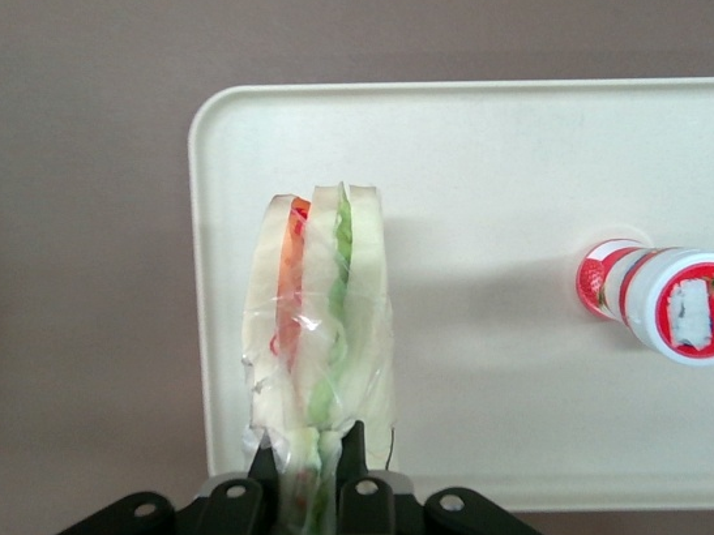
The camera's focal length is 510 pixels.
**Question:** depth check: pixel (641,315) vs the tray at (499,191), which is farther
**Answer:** tray at (499,191)

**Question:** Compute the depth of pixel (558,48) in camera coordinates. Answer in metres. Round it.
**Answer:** 0.30

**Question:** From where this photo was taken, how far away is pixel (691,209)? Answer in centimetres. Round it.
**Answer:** 31

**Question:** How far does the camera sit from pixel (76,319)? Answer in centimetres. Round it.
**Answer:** 32

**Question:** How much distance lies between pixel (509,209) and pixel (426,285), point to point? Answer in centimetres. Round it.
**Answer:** 7

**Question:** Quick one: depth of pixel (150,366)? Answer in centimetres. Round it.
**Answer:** 32

